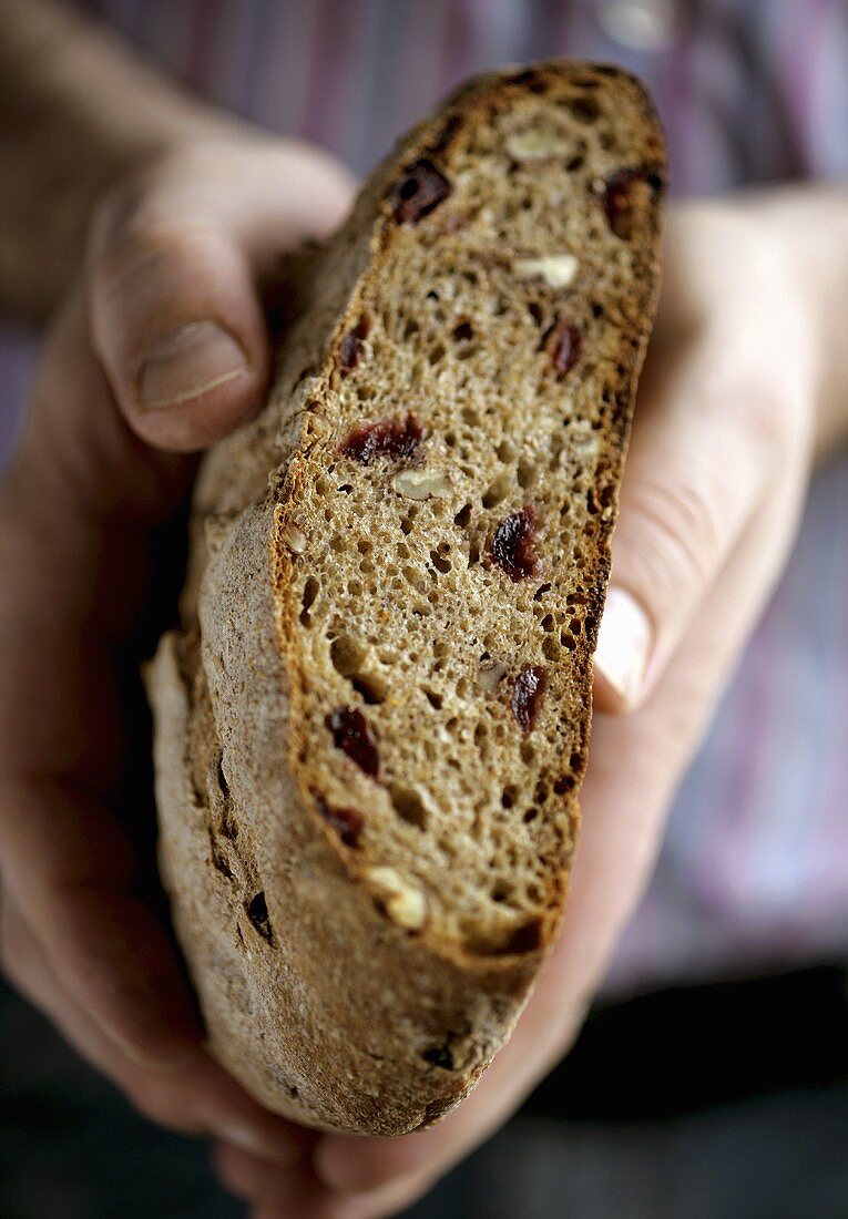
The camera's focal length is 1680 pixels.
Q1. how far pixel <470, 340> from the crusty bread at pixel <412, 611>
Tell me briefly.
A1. Estimated: 53 mm.

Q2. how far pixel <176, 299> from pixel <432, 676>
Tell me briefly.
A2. Estimated: 93 mm.

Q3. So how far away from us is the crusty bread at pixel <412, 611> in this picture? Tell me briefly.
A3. The crusty bread at pixel <412, 611> sits about 278 mm away.

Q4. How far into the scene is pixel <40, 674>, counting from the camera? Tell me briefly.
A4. Its depth is about 351 mm.

